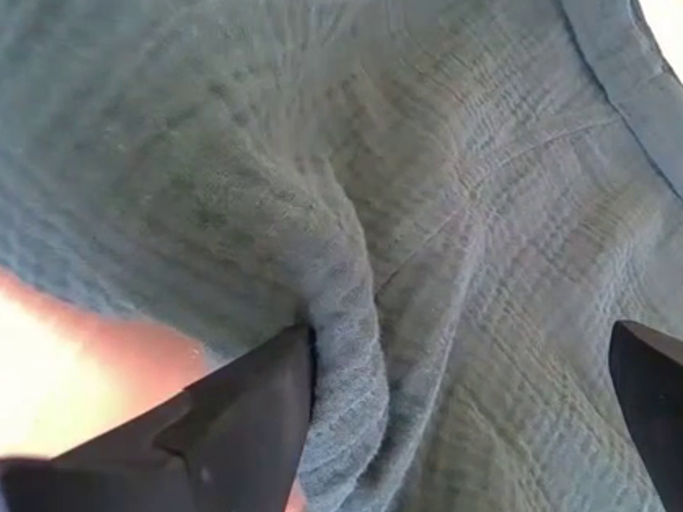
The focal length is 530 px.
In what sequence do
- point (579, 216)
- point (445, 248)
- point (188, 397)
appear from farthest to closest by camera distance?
point (579, 216), point (445, 248), point (188, 397)

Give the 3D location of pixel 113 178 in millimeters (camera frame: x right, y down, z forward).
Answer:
(-48, -16, 121)

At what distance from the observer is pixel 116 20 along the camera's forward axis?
0.12 metres

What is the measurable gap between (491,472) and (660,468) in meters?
0.07

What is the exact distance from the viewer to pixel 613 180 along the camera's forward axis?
234 millimetres

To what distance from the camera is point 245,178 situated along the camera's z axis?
0.399ft

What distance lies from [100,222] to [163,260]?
15 millimetres

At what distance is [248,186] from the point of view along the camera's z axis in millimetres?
121

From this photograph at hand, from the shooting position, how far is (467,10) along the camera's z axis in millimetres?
210

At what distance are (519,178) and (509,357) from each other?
7.3cm

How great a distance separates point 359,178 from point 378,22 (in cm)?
6.5

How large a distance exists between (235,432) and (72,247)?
0.236 feet

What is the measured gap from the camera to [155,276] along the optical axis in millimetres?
123

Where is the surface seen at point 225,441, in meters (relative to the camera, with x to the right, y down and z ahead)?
(-0.014, 0.023, 0.068)

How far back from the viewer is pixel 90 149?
0.394 feet

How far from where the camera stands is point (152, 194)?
12.1 centimetres

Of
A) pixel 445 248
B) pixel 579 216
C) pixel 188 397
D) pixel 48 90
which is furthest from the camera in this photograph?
pixel 579 216

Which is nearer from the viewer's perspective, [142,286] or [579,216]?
[142,286]

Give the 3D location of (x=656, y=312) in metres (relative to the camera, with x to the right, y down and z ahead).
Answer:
(0.145, 0.026, 0.228)

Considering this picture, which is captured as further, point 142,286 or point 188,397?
point 142,286

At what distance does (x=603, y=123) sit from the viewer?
9.41 inches

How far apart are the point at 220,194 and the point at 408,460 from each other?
0.269ft

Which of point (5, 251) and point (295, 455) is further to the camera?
point (5, 251)
